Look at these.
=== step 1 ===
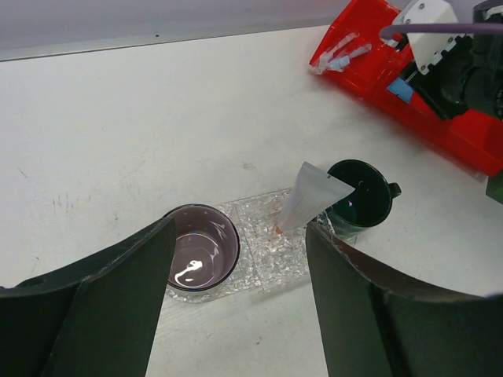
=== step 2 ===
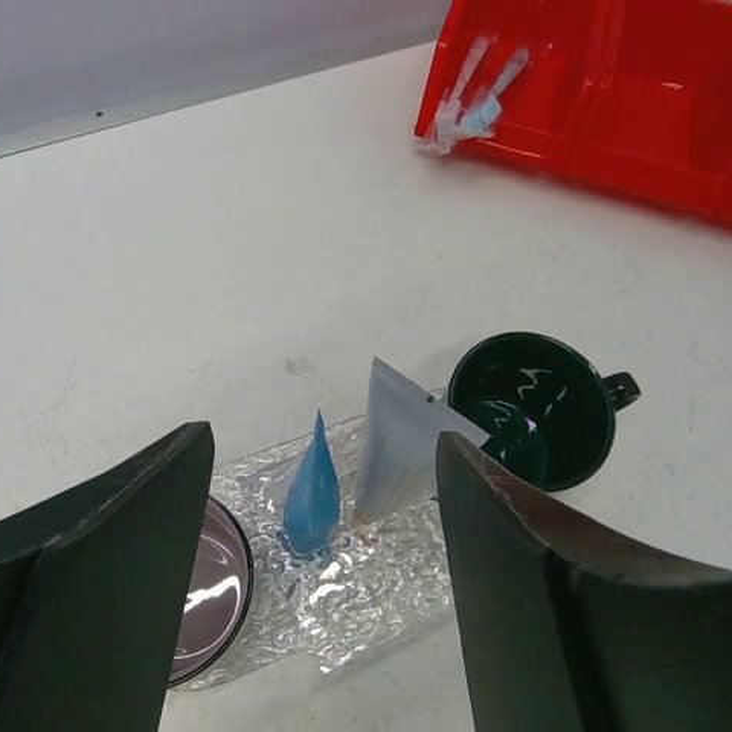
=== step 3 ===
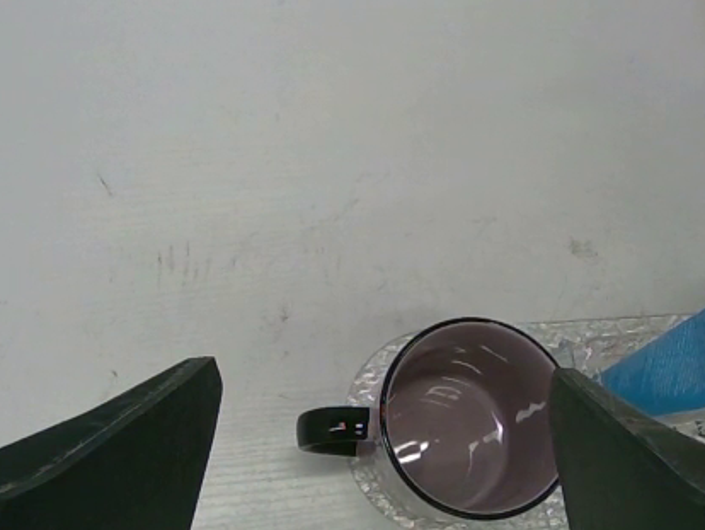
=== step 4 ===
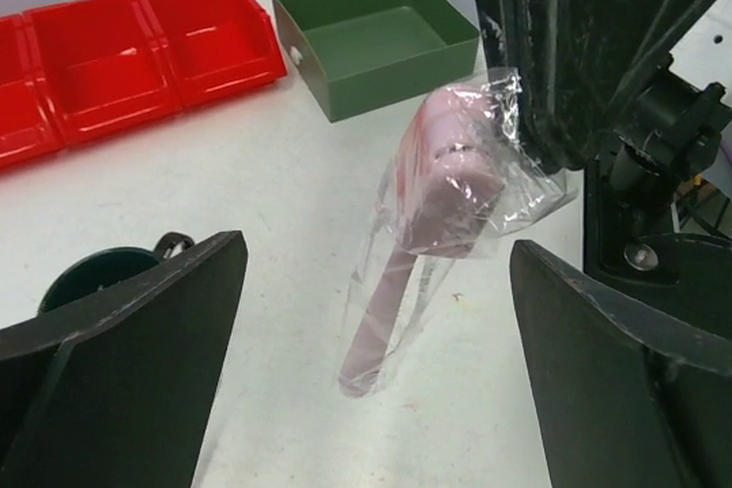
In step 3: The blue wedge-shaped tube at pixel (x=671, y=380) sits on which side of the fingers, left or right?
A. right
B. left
A
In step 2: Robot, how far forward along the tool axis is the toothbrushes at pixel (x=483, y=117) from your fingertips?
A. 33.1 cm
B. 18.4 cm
A
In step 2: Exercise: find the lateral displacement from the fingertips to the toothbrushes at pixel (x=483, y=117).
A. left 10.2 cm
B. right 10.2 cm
B
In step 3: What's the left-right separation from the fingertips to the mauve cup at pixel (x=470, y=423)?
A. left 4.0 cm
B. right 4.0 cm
B
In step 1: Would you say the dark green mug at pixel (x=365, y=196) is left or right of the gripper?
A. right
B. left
A
